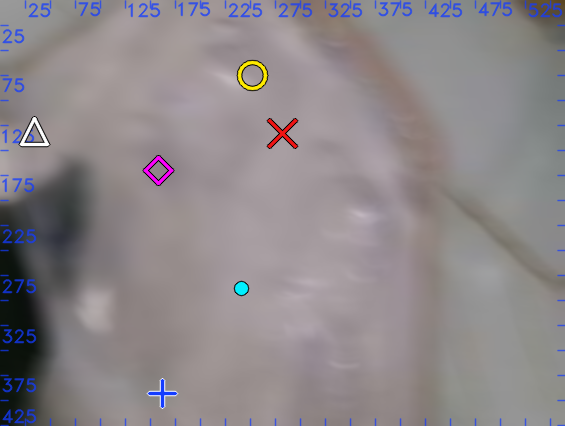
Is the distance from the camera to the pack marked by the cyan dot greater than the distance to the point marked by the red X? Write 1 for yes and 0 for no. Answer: 0
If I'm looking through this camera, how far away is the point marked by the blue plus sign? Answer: 5.0 in
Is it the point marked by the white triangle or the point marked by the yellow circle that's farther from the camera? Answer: the point marked by the yellow circle
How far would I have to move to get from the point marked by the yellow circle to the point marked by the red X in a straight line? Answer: 0.7 in
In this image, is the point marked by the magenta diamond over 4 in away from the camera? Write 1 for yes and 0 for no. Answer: 1
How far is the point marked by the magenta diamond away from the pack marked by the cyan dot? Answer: 1.2 in
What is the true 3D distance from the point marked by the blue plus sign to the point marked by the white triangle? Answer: 2.0 in
